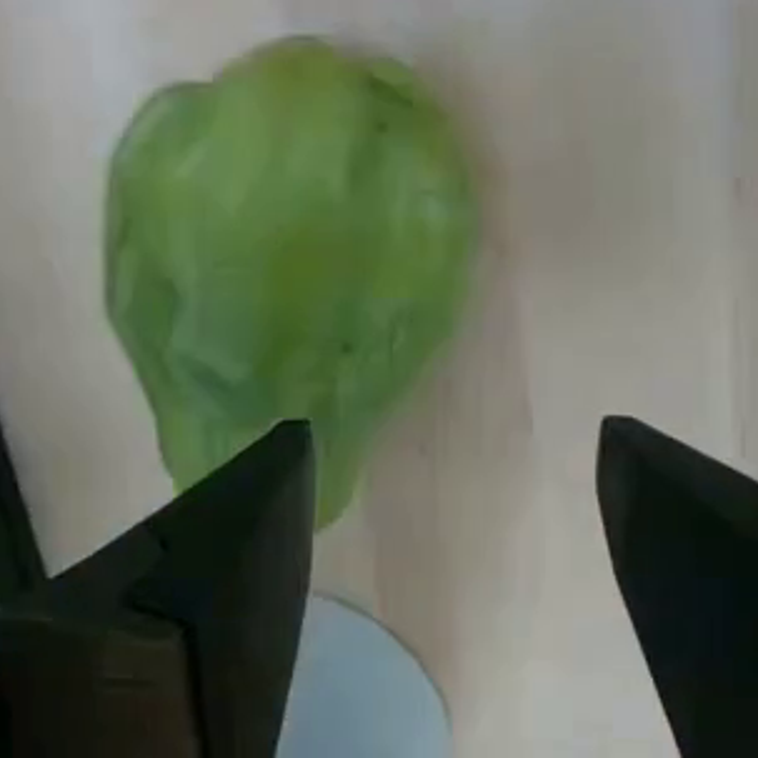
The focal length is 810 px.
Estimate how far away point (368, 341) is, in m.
0.134
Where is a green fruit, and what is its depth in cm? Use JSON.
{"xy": [291, 268], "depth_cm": 12.8}
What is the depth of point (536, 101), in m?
0.166
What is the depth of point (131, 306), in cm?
14.1
